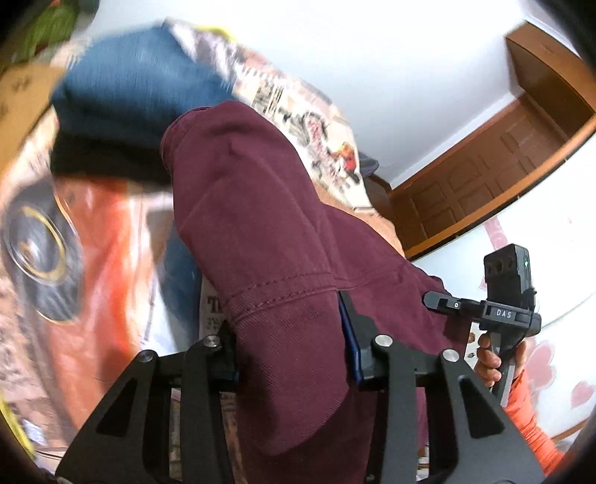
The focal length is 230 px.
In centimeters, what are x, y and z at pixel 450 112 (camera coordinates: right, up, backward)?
(130.9, 110.3, -143.2)

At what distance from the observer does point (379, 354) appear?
7.8cm

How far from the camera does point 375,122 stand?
1571mm

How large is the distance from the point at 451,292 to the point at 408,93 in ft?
4.637

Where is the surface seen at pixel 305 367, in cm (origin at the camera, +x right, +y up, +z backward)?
(0.2, -4.8, -7.7)

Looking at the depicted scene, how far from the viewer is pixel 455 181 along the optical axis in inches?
64.43

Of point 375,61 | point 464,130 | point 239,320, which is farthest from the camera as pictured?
point 464,130

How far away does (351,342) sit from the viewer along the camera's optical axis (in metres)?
0.084

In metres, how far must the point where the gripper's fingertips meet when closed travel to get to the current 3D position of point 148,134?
0.215

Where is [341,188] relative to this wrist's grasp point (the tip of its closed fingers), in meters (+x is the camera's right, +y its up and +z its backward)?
(0.120, 0.179, -0.491)

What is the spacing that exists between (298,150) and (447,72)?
1.629 m

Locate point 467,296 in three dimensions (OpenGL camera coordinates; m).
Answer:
(0.925, -0.312, -0.981)

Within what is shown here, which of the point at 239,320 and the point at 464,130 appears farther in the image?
the point at 464,130

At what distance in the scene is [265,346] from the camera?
0.081 m

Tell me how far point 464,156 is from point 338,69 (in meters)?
1.344

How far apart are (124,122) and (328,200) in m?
0.420

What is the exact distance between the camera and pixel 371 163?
5.333 ft

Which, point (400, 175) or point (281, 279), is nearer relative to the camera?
point (281, 279)

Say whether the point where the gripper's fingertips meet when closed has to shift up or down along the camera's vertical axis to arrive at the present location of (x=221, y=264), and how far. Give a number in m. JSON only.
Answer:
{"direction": "up", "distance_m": 0.024}

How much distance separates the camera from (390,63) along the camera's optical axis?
3.585 feet

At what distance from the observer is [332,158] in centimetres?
66.4

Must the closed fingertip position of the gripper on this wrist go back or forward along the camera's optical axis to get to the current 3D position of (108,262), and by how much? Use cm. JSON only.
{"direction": "forward", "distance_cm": 5.4}

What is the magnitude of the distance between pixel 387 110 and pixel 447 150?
77.7 cm

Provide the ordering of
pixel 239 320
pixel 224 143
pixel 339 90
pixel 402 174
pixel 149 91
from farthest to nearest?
pixel 402 174 → pixel 339 90 → pixel 149 91 → pixel 224 143 → pixel 239 320

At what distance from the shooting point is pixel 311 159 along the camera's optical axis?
54.4 centimetres

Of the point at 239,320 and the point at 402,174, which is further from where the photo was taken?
the point at 402,174
